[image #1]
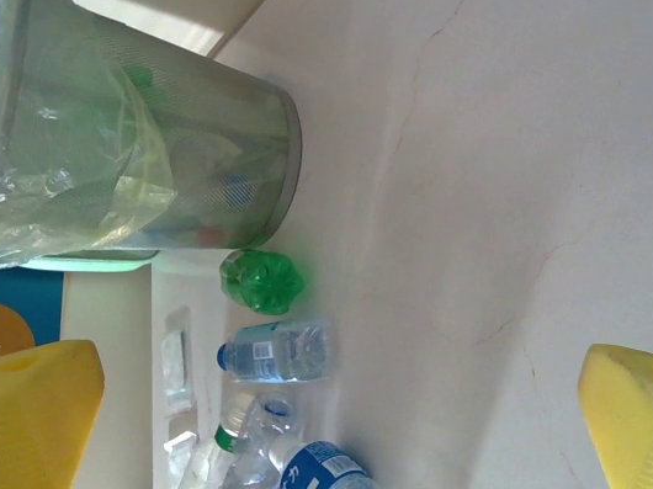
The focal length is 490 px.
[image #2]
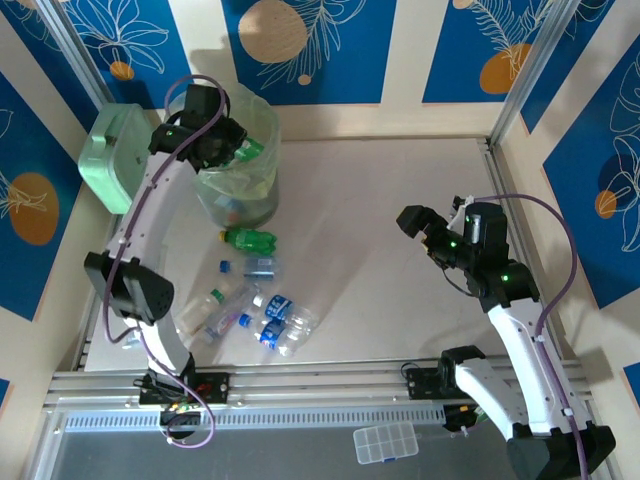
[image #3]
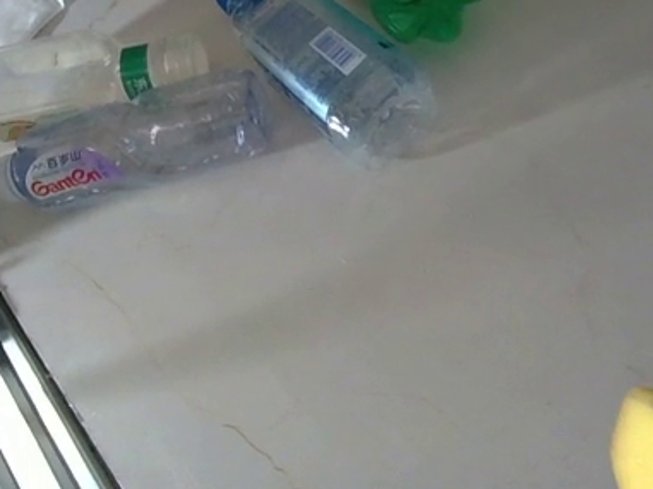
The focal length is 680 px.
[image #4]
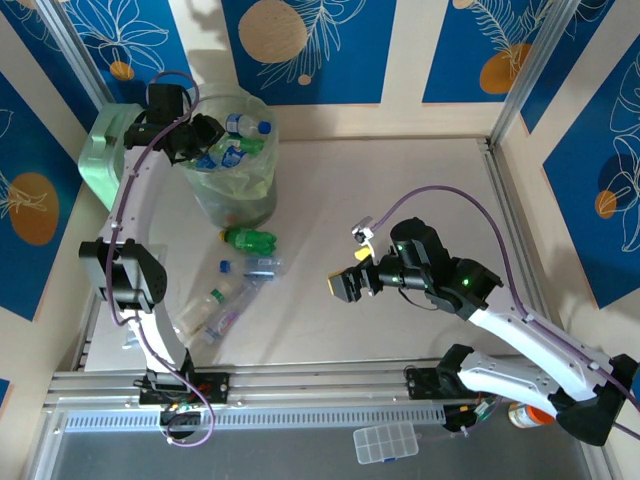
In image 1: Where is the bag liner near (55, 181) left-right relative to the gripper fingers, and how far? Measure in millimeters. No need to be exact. It comes to 221 mm left.
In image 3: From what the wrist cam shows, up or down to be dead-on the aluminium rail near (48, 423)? Down, toward the aluminium rail near (48, 423).
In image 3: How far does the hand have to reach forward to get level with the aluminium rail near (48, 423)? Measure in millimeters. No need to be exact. About 209 mm.
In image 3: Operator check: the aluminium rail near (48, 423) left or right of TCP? left
